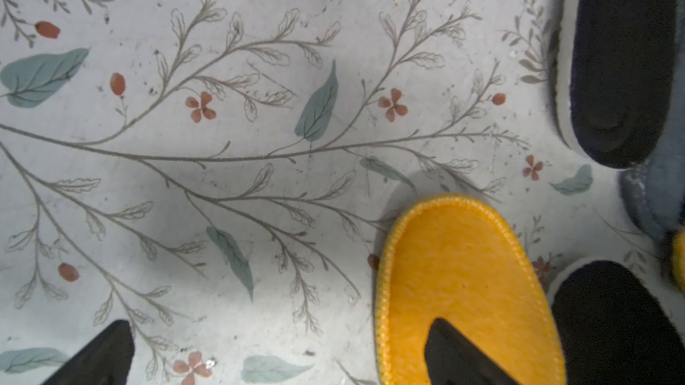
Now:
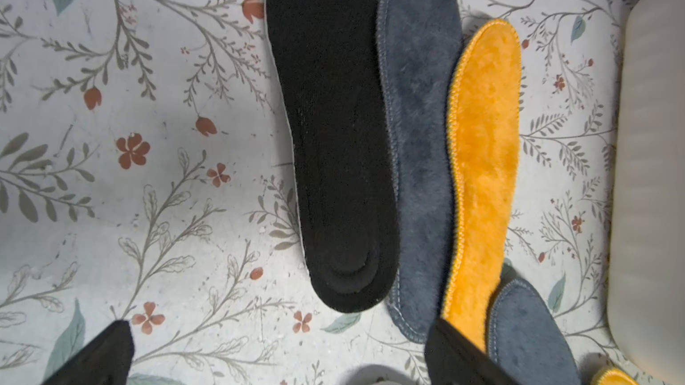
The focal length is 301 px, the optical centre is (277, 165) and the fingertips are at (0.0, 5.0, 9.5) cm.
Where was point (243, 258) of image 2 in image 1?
[489, 78]
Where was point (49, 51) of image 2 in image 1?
out of view
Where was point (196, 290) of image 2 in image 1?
[440, 94]
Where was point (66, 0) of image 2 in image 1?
out of view
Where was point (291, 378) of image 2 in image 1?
[511, 222]
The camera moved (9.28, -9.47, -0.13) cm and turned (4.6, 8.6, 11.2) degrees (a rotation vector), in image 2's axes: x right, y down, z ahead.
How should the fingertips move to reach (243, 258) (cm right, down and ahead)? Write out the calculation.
Same point in image 1: (489, 78)
Lens distortion: small
Corrected for the turn = (489, 78) rotated by (-4.6, -8.6, -11.2) degrees = (408, 78)
Parallax in y = 78 - 258 = -180 px
Pixels from centre = 78 - 165 = -87 px
Depth = (focal length * move down - pixels from centre * move ahead) / parallax = (301 * (-9.47) - (-87) * (-0.13)) / (-180) = (-2850.47 - 11.31) / (-180) = -2861.78 / (-180) = 15.9 cm
Right of the camera ~ -1.8 cm
Down from the camera ~ 4.6 cm
From the fingertips = (right, down, depth) - fingertips = (-1.8, 4.6, 15.9) - (0.0, 5.0, 9.5) = (-1.8, -0.4, 6.4) cm
Between the fingers? no
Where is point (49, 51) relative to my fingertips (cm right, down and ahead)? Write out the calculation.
Same point in image 1: out of view, so can't triangulate
Estimated depth ~ 14.9 cm
Right of the camera ~ -11.3 cm
Down from the camera ~ -5.3 cm
From the fingertips = (right, down, depth) - fingertips = (-11.3, -5.3, 14.9) - (0.0, 5.0, 9.5) = (-11.3, -10.3, 5.4) cm
Between the fingers? no
